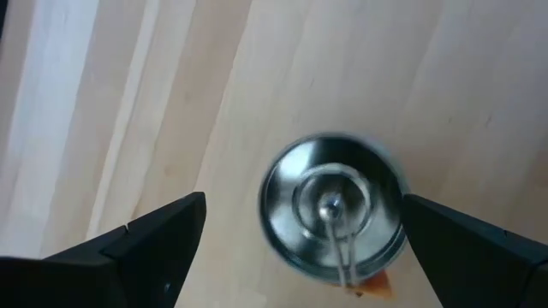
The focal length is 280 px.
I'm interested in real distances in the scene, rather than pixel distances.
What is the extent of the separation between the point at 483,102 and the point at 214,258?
0.245 m

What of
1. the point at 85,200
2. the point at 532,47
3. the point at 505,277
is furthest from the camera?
the point at 85,200

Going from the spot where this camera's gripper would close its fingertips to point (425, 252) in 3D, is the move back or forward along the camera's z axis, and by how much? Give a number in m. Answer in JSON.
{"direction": "back", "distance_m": 0.018}

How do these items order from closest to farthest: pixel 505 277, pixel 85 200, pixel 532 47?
pixel 505 277 < pixel 532 47 < pixel 85 200

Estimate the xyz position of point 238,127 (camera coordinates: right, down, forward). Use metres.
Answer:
(-0.032, -0.024, 0.231)

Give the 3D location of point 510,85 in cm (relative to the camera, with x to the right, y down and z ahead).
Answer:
(16.4, -5.0, 19.2)

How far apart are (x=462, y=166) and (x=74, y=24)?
1.159 feet

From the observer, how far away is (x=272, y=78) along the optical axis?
223 millimetres

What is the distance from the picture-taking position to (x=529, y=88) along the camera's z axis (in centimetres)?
19.0

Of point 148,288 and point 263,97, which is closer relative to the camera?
point 148,288

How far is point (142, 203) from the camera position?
25.3 centimetres

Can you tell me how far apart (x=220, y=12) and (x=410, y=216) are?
0.696ft

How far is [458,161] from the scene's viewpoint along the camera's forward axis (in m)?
0.201

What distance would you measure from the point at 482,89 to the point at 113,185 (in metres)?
0.315

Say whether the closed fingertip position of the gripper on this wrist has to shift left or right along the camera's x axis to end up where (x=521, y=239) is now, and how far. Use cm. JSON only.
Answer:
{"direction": "right", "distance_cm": 5.2}

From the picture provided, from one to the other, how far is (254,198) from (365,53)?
5.64 inches

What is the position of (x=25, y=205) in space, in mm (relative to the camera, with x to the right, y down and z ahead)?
(-256, 50, 279)

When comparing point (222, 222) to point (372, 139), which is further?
point (222, 222)

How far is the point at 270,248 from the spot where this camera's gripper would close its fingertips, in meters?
0.137

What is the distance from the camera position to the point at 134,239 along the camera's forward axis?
0.219ft

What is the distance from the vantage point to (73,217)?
26.9cm

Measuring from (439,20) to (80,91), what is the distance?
12.18 inches

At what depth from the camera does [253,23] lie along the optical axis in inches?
8.78

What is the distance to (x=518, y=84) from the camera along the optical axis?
191 millimetres

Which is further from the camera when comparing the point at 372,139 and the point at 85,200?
the point at 85,200

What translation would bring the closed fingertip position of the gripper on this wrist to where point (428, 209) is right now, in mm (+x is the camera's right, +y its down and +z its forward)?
(39, -2, -20)

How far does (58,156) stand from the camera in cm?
26.7
